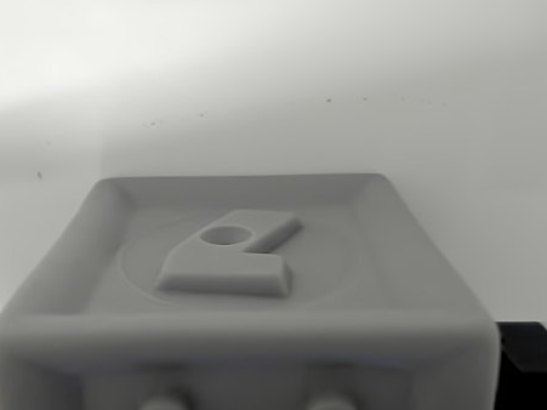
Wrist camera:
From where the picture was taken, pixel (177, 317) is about 7cm away.
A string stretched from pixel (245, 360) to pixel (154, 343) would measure 1cm.
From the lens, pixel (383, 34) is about 11cm away.
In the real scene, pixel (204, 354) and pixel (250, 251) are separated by 2cm, point to point.
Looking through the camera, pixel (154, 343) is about 7cm away.
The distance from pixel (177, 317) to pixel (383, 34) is 6cm.
